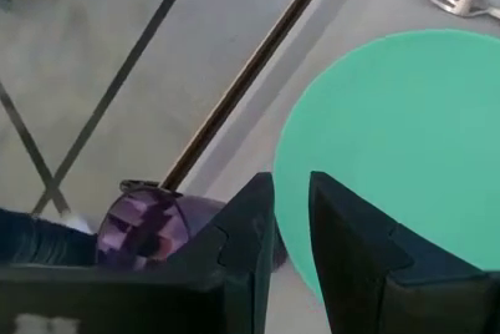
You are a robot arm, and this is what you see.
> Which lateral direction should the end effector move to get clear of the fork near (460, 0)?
left
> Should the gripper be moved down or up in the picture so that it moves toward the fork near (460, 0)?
up
